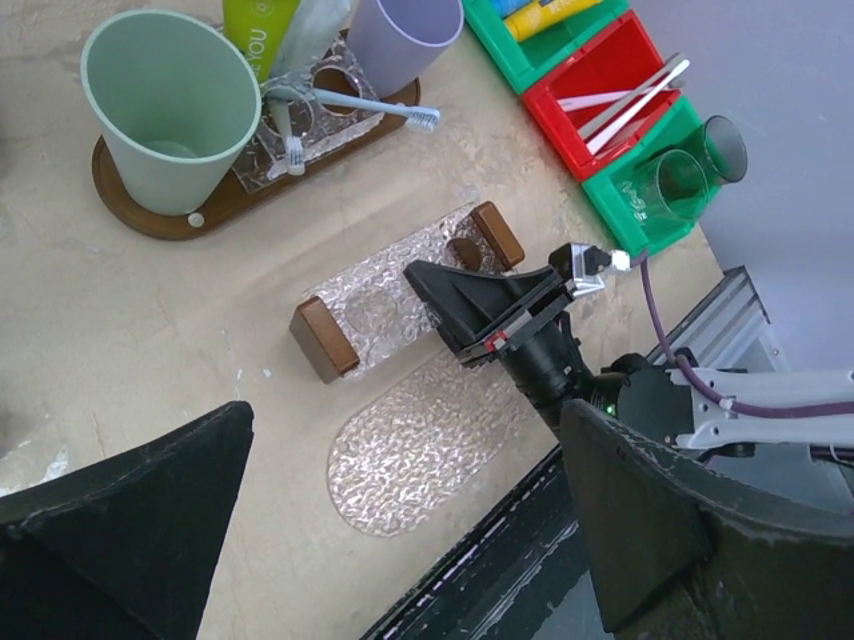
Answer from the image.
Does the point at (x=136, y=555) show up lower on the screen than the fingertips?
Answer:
yes
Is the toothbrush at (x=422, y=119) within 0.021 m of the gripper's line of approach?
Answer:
no
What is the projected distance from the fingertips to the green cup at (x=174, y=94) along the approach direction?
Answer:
about 26.0 cm
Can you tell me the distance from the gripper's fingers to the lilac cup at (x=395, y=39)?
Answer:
about 34.3 cm
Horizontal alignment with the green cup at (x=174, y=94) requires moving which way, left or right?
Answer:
left
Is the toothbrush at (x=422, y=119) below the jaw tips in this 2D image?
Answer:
no
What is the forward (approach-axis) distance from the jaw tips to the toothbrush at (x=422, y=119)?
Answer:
about 26.5 cm
